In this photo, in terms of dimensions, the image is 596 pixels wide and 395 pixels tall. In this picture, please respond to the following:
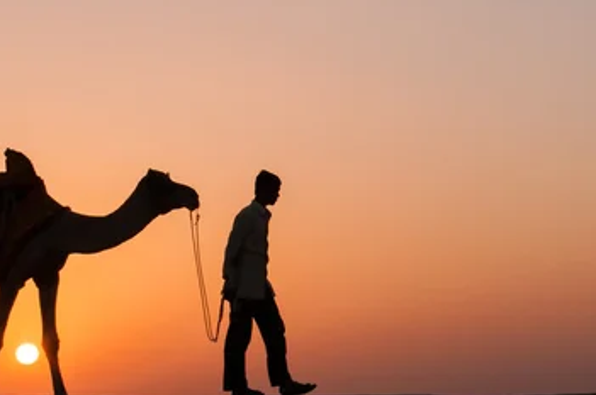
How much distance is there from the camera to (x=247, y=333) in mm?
16023

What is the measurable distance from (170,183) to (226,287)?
1.88m

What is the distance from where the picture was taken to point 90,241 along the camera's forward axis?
57.2 feet

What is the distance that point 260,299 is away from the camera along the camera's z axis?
16.0 meters

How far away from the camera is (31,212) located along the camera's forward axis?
17.2 meters

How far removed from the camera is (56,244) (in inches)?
679

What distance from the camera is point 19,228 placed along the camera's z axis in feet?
55.8

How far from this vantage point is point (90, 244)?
17448mm

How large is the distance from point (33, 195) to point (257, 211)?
2.79 m

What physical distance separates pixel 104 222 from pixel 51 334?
1.39m

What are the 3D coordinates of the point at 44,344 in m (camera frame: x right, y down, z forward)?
(-2.65, 1.55, 16.86)

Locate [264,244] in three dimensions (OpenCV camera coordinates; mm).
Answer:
(-339, 475, 16096)

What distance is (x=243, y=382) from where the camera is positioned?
15.8 metres

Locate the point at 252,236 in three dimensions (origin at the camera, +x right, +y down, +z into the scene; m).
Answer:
(-0.46, 0.39, 16.03)

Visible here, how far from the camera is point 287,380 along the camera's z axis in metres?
15.8
